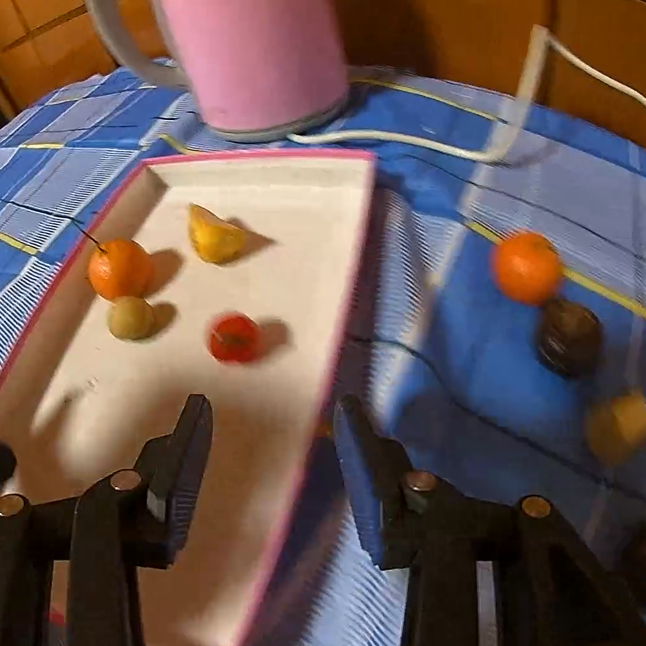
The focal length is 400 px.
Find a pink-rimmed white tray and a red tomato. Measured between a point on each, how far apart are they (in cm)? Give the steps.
Pink-rimmed white tray: pixel (355, 262), depth ≈ 19.0 cm
Red tomato: pixel (234, 337), depth ≈ 18.6 cm
Gap in the image plane ≈ 6.9 cm
Depth gap = 19.0 - 18.6 = 0.4 cm
Total distance = √(gap in the image plane² + depth gap²) = √(6.9² + 0.4²) = 6.9 cm
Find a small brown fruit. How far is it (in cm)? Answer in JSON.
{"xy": [131, 318], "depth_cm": 21.2}
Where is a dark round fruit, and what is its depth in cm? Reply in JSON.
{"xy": [568, 337], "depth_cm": 15.1}
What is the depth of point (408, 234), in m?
0.217
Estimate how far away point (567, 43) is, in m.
0.238
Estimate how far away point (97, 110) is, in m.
0.523
